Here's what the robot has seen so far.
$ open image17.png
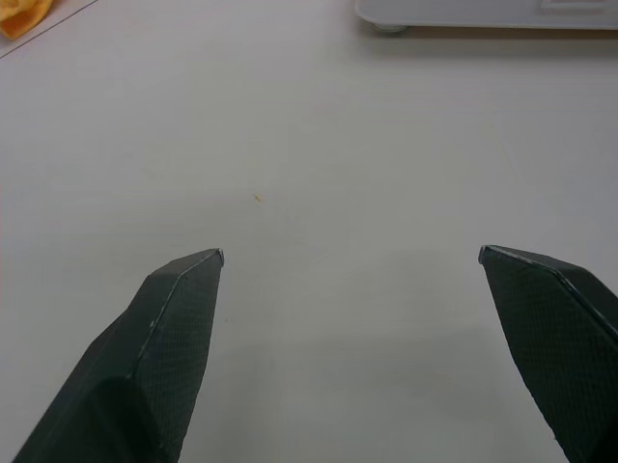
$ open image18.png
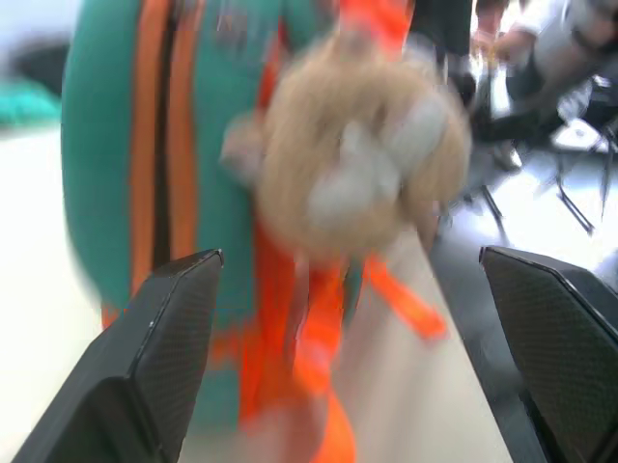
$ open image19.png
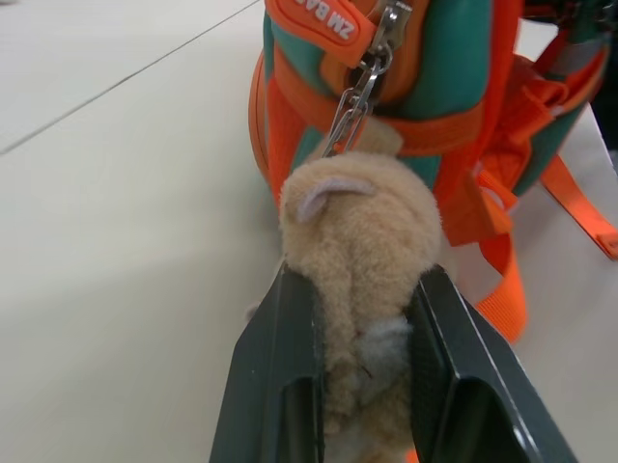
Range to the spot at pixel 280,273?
The spot at pixel 280,273 has a depth from the camera of 77 millimeters.
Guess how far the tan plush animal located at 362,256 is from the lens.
From where the picture was taken, the tan plush animal located at 362,256 is about 71 millimeters away.
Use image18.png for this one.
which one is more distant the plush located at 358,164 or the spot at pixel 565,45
As for the plush located at 358,164 and the spot at pixel 565,45, the farther away is the spot at pixel 565,45.
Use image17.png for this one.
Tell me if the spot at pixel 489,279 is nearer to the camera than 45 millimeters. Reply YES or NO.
NO.
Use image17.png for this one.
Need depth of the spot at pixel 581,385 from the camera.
The scene depth at the spot at pixel 581,385 is 66 millimeters.
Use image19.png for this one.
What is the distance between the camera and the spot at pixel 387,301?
The spot at pixel 387,301 has a depth from the camera of 69 millimeters.
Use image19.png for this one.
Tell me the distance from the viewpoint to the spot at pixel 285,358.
Looking through the camera, the spot at pixel 285,358 is about 58 millimeters away.
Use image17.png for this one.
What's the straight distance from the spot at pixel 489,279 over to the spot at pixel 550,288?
Going straight from the spot at pixel 489,279 to the spot at pixel 550,288 covers 25 millimeters.
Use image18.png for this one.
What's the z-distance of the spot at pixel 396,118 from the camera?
The camera is separated from the spot at pixel 396,118 by 123 millimeters.
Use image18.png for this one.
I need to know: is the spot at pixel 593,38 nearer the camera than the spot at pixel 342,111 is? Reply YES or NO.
NO.
